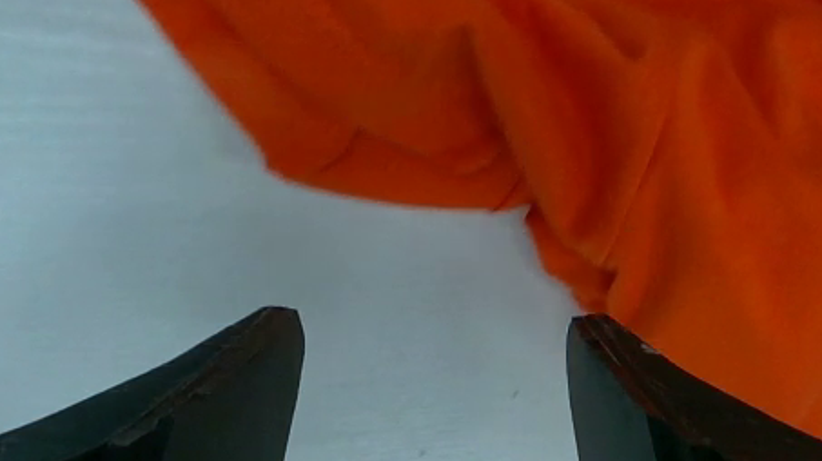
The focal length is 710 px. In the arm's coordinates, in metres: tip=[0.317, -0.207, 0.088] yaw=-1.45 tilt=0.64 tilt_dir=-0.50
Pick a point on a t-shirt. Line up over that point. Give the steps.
T-shirt: at (737, 86)
Spot straight below the gripper: (346, 221)
Gap right in the picture: about 0.089 m
Gap up in the picture: about 0.042 m
Picture right, in the arm's axes = (cos(yaw), sin(yaw)) = (cos(-1.45), sin(-1.45)) = (0.121, -0.993)
Picture up, in the arm's axes = (-sin(yaw), cos(yaw)) = (0.993, 0.121)
Move = gap right * picture right + gap up * picture up = 0.089 * (0.121, -0.993) + 0.042 * (0.993, 0.121) = (0.052, -0.083) m
Goal = tip + move = (0.317, -0.207) + (0.052, -0.083) = (0.369, -0.290) m
Length of the move = sqrt(0.052^2 + (-0.083)^2) = 0.098 m
Lined up before the move (within 0.02 m)? 0.098 >= 0.02, so no
